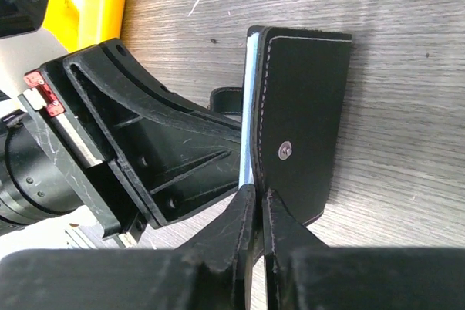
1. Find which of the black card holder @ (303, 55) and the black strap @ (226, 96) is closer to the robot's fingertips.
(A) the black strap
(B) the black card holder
B
